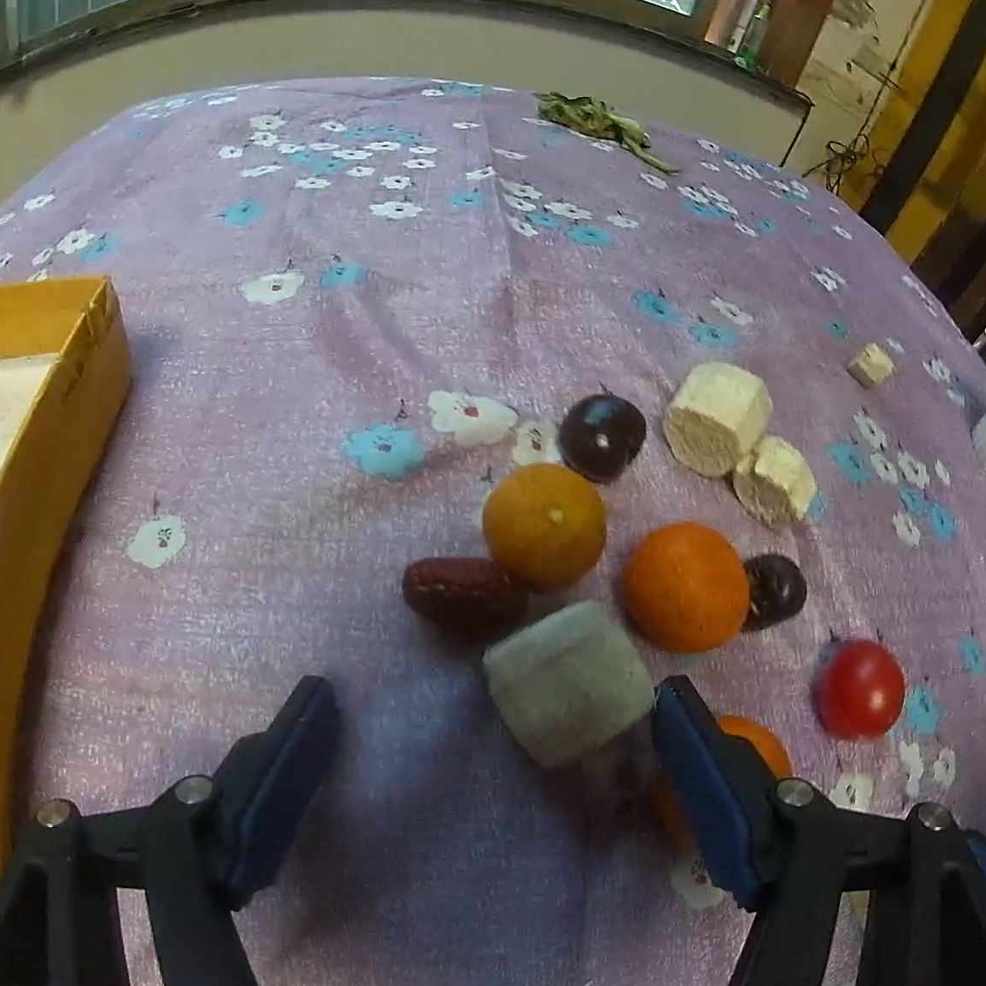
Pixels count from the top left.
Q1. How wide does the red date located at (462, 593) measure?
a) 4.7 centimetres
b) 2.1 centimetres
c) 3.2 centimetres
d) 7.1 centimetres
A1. b)

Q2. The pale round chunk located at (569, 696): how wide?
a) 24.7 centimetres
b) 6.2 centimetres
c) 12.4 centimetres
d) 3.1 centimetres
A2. d)

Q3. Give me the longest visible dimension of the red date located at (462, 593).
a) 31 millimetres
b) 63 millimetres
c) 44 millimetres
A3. a)

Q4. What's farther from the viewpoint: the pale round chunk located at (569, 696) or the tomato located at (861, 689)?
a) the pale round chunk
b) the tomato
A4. b)

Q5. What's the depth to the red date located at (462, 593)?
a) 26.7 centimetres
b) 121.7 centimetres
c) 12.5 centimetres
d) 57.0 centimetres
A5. c)

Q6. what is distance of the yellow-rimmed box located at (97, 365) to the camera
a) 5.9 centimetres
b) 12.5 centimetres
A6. b)

